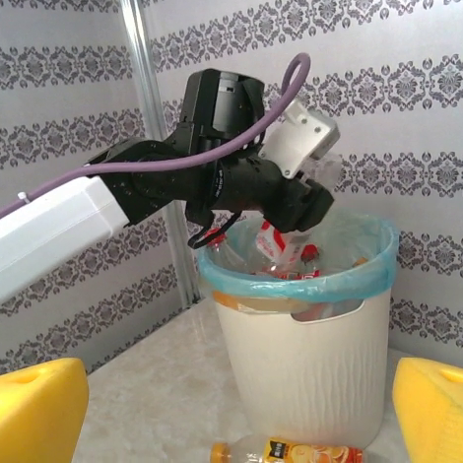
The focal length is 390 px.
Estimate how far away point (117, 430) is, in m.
0.648
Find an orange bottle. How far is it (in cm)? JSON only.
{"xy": [254, 448], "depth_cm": 51.7}
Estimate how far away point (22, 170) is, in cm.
72.6
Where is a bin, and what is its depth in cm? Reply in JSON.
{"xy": [309, 378], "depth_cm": 48.1}
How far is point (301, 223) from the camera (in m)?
0.456
